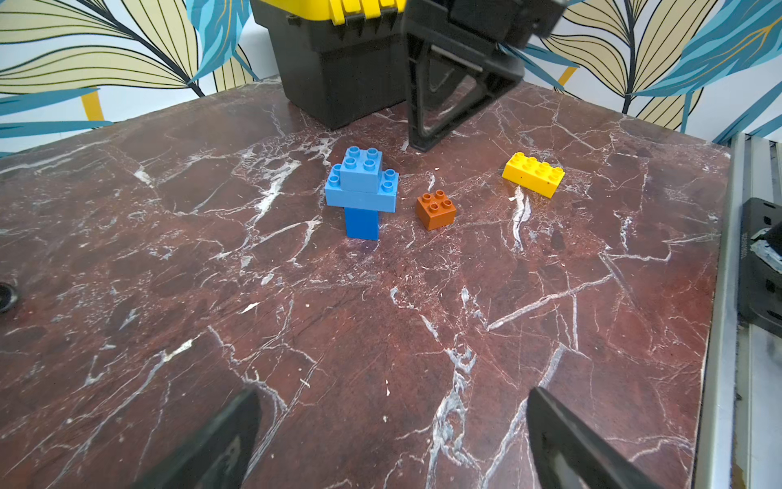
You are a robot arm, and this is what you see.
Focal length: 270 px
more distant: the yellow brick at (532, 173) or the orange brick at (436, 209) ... The yellow brick.
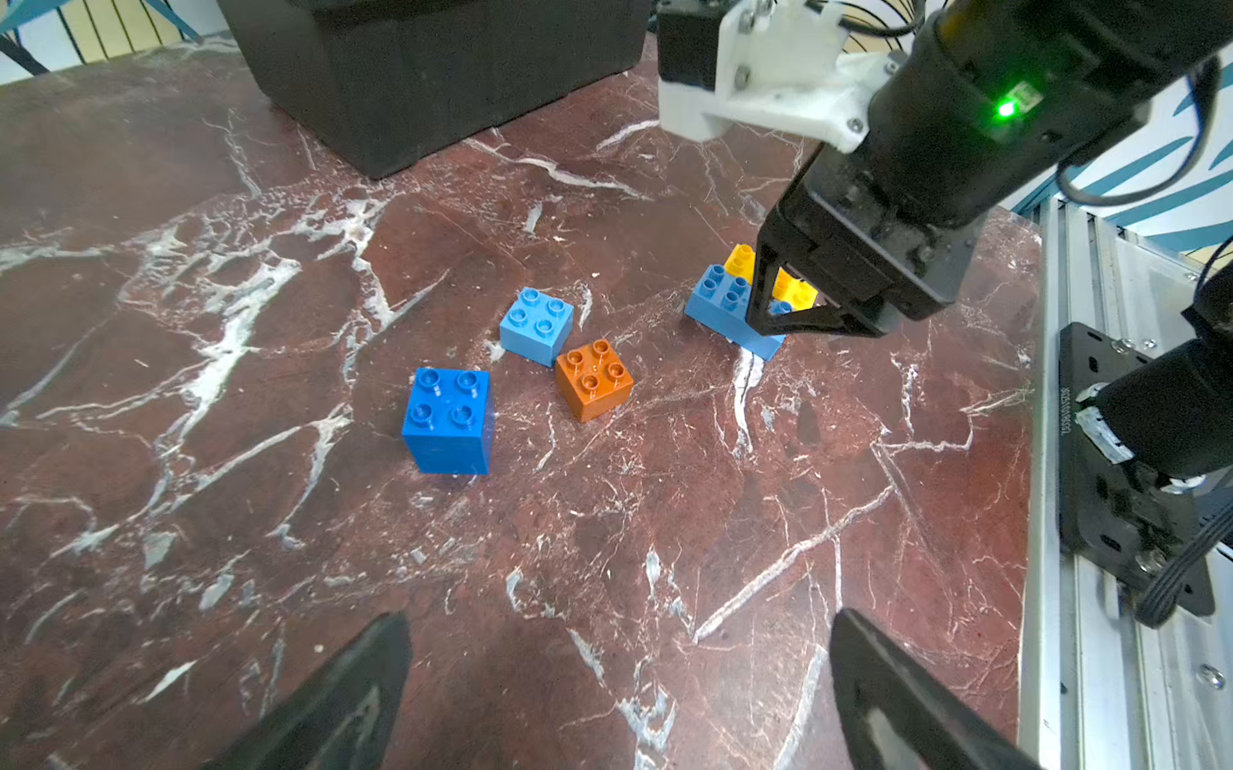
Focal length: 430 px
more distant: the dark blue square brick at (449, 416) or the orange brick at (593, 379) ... The orange brick.
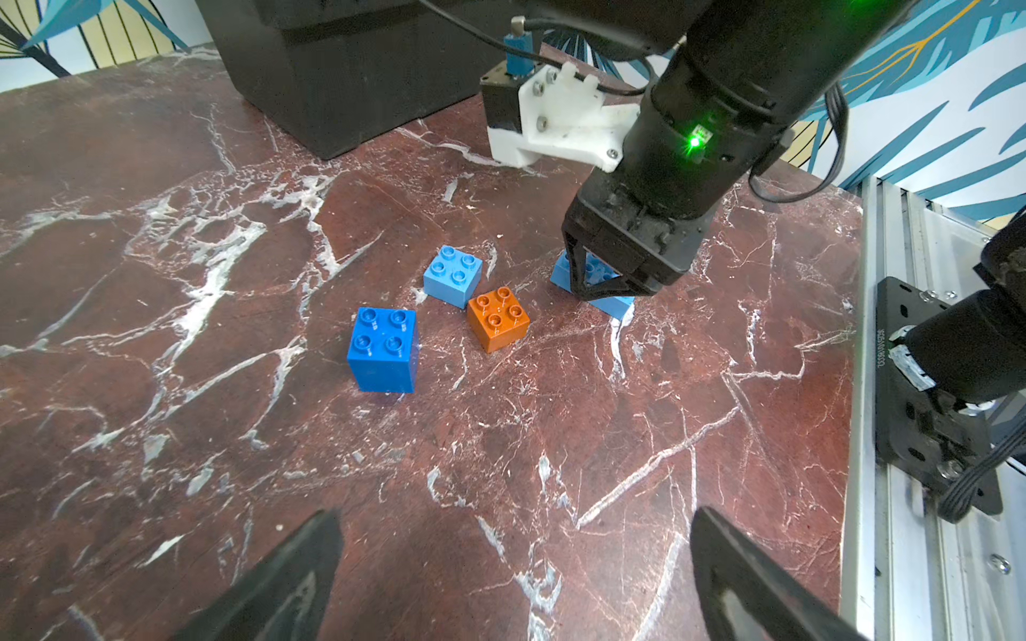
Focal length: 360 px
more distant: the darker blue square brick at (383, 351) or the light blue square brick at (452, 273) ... The light blue square brick.
